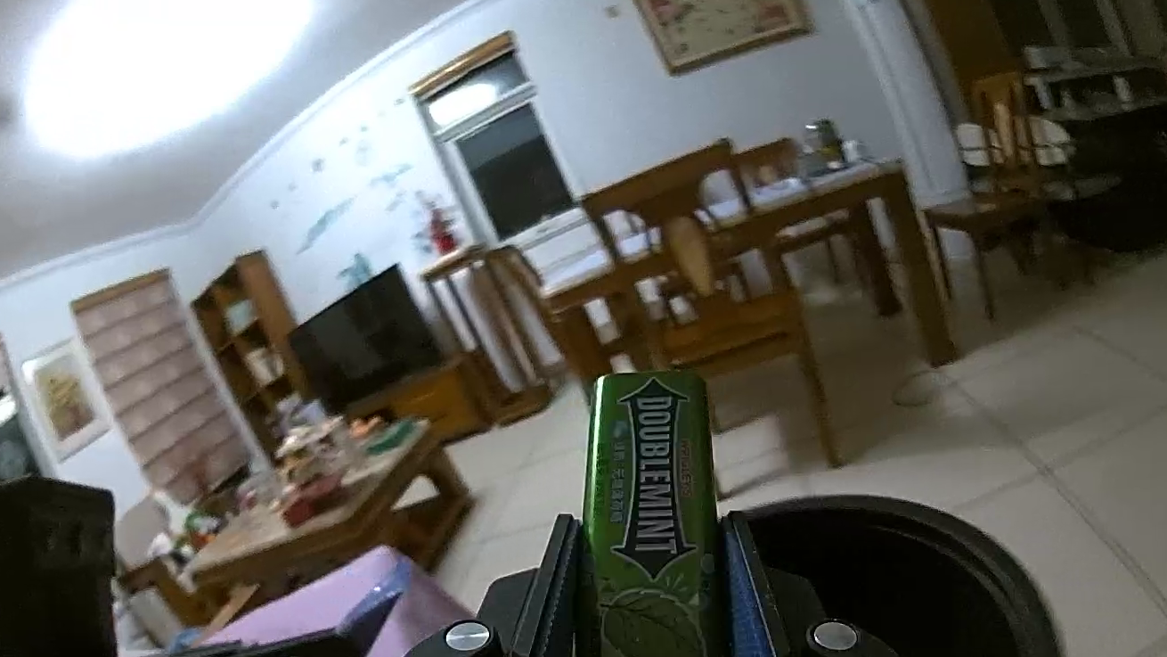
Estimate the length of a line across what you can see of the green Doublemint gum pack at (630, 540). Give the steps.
Real size ≈ 2.8 cm
Opposite edges: (582, 540), (718, 540)
Apparent size = 718 − 582 = 136 px
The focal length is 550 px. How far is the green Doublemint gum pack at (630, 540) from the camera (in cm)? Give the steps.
Depth = focal length × real size ÷ apparent size = 550 × 2.8 ÷ 136 = 11.3 cm
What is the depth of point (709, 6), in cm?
285.1
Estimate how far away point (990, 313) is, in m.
2.02
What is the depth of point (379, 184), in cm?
342.1
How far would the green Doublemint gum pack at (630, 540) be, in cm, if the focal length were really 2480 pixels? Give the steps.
Depth = focal length × real size ÷ apparent size = 2480 × 2.8 ÷ 136 = 51.1 cm
